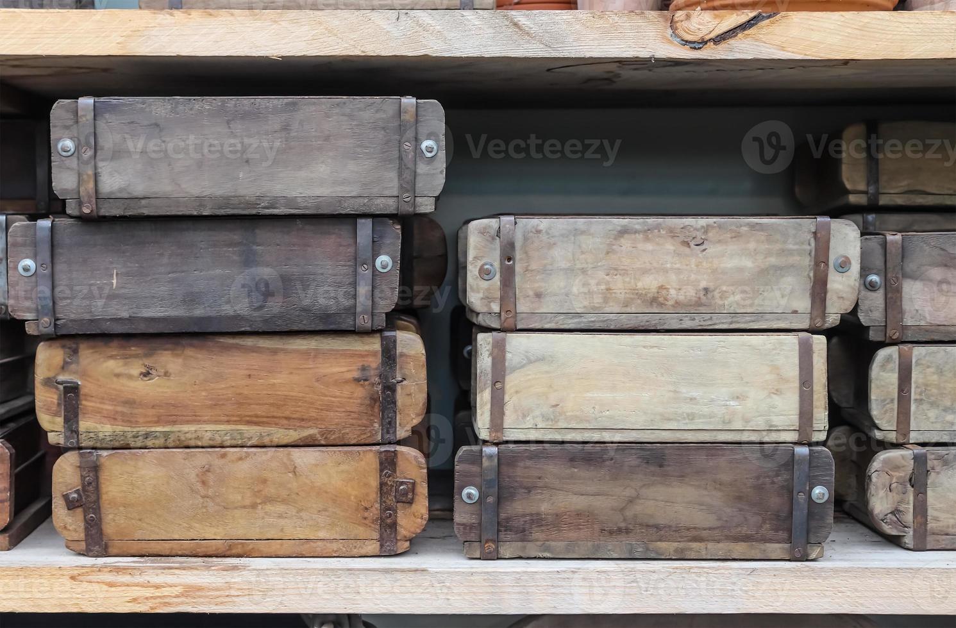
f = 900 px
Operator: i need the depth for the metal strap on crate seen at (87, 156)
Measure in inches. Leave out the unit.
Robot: 27.0
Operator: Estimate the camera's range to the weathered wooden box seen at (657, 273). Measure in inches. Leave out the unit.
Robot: 28.1
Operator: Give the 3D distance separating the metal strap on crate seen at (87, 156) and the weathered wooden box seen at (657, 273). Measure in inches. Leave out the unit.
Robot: 17.6
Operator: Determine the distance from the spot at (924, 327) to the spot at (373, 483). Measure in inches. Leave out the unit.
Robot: 18.3
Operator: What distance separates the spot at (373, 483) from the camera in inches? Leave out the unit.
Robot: 28.3
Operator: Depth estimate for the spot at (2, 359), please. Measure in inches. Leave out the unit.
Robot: 31.0
